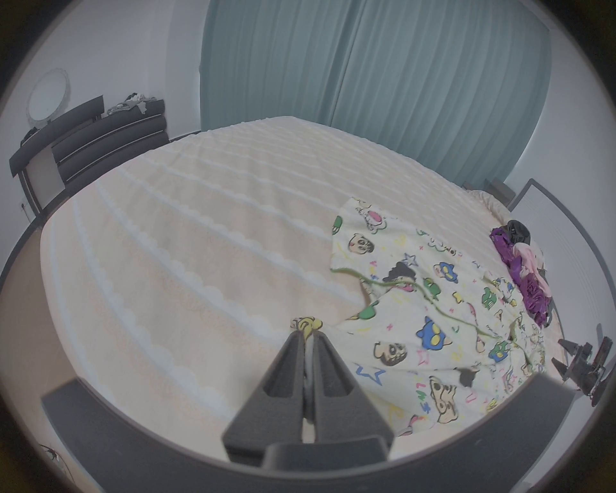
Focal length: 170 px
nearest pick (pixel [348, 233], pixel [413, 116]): pixel [348, 233]
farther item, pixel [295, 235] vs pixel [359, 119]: pixel [359, 119]
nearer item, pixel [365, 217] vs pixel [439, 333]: pixel [439, 333]
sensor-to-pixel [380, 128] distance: 43.9 in
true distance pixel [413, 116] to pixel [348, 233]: 56.6 in
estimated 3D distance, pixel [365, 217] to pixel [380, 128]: 53.3 in
